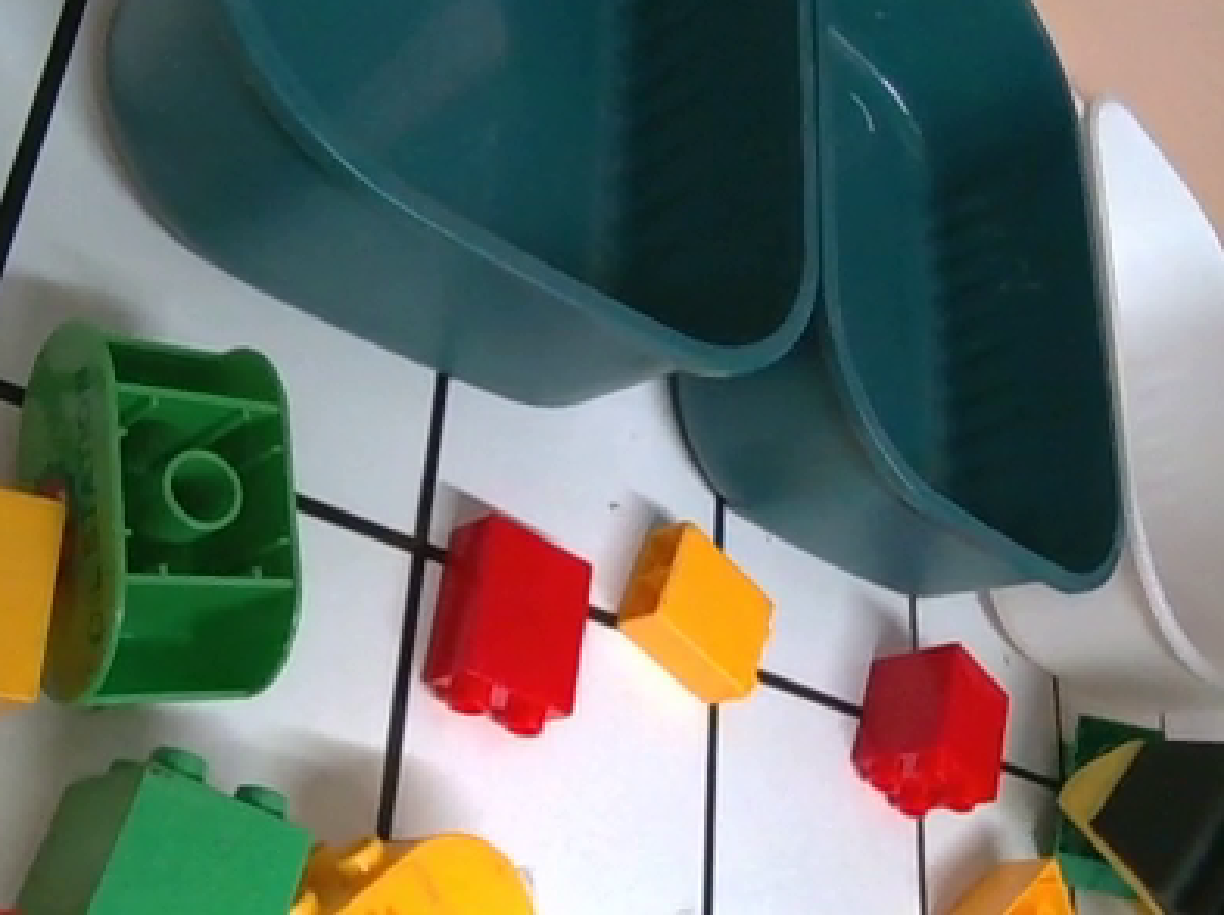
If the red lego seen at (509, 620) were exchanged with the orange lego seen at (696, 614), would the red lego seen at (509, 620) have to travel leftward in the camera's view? No
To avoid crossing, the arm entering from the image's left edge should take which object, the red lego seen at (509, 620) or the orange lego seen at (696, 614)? The red lego
